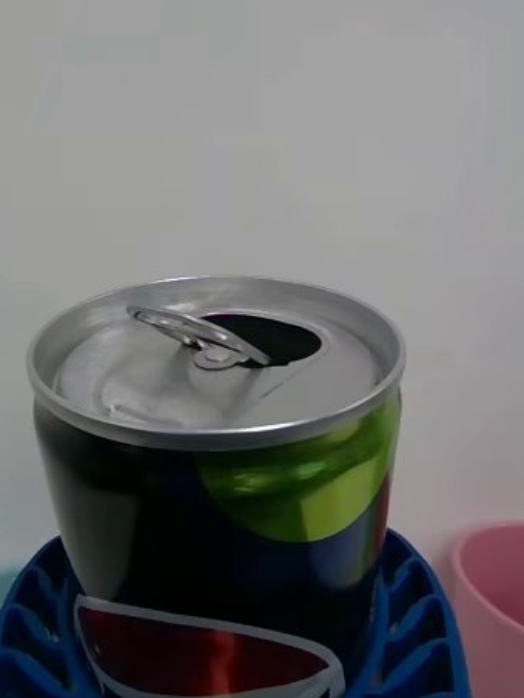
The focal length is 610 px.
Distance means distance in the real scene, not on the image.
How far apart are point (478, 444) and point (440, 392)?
0.051m

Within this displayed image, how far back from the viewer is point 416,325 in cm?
39.3

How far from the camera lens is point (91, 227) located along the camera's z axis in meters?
0.334

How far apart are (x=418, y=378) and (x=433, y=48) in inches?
8.10

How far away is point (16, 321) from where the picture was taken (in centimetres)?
33.2

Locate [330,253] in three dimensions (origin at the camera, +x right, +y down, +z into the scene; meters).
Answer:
(0.041, -0.058, 0.370)

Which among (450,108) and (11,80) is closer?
(11,80)

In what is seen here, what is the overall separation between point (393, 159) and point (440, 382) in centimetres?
14.7

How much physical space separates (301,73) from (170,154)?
9.2 cm

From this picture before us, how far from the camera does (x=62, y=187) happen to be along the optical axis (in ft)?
1.073

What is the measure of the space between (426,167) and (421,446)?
7.12 inches

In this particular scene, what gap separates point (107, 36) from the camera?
327mm

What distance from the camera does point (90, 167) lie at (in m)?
0.329

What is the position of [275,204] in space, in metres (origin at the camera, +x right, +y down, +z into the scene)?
(0.008, -0.086, 0.357)

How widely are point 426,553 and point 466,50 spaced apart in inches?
13.14

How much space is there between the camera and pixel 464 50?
37.5 centimetres

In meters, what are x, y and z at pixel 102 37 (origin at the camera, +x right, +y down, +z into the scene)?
(-0.089, -0.173, 0.327)

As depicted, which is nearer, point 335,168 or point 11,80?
point 11,80

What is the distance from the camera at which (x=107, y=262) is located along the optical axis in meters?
0.339

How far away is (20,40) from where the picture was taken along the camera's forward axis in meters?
0.317
